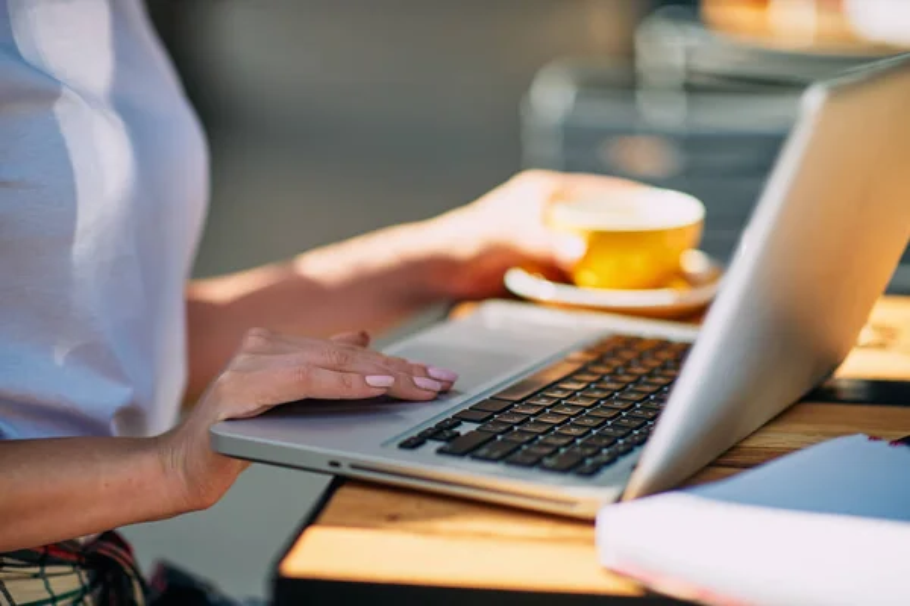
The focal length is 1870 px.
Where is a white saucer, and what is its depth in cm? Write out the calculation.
Pixel: (628, 299)
Edges: (505, 287), (718, 288)
Size in pixels = √((718 − 505)² + (288 − 287)²) = 213 px
Physical size ≈ 15.3 cm
Depth = focal length × physical size / size in pixels = 1870 × 15.3 / 213 = 134.3 cm
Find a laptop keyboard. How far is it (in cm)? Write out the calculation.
Pixel: (569, 411)
Edges: (399, 447), (678, 371)
Size in pixels = √((678 − 399)² + (447 − 371)²) = 289 px
Physical size ≈ 16.2 cm
Depth = focal length × physical size / size in pixels = 1870 × 16.2 / 289 = 104.8 cm
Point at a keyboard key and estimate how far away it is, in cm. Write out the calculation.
Pixel: (537, 381)
Edges: (495, 397), (580, 362)
Size in pixels = √((580 − 495)² + (397 − 362)²) = 92 px
Physical size ≈ 5.5 cm
Depth = focal length × physical size / size in pixels = 1870 × 5.5 / 92 = 111.8 cm
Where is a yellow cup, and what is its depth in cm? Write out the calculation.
Pixel: (630, 235)
Edges: (551, 228), (701, 231)
Size in pixels = √((701 − 551)² + (231 − 228)²) = 150 px
Physical size ≈ 11.0 cm
Depth = focal length × physical size / size in pixels = 1870 × 11.0 / 150 = 137.1 cm
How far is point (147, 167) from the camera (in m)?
1.30
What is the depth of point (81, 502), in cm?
105.4
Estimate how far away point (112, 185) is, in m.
1.23
